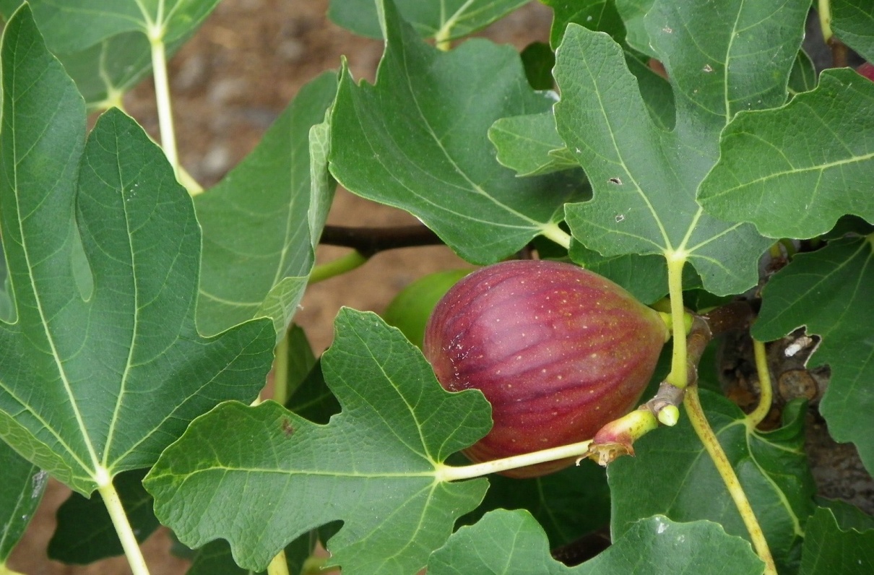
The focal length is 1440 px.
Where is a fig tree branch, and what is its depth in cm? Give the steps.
Position in the image: (378, 238)
Opposite edges: (319, 240), (441, 240)
Apparent span = 441 − 319 = 122 px
Actual span ≈ 3.6 cm
Depth = focal length × actual span ÷ apparent span = 1440 × 3.6 ÷ 122 = 42.5 cm
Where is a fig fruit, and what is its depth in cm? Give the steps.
Position in the image: (543, 354)
Opposite edges: (424, 345), (654, 361)
Apparent span = √((654 − 424)² + (361 − 345)²) = 231 px
Actual span ≈ 4.9 cm
Depth = focal length × actual span ÷ apparent span = 1440 × 4.9 ÷ 231 = 30.5 cm
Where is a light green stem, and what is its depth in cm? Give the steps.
Position in the image: (728, 476)
Opposite edges: (686, 391), (775, 574)
Apparent span = √((775 − 686)² + (574 − 391)²) = 203 px
Actual span ≈ 4.4 cm
Depth = focal length × actual span ÷ apparent span = 1440 × 4.4 ÷ 203 = 31.2 cm
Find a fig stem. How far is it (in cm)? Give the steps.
Position in the image: (511, 462)
Opposite edges: (436, 476), (588, 446)
Apparent span = √((588 − 436)² + (476 − 446)²) = 155 px
Actual span ≈ 3.2 cm
Depth = focal length × actual span ÷ apparent span = 1440 × 3.2 ÷ 155 = 29.7 cm
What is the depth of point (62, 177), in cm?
31.0
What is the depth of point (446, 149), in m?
0.358
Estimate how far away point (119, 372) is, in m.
0.315
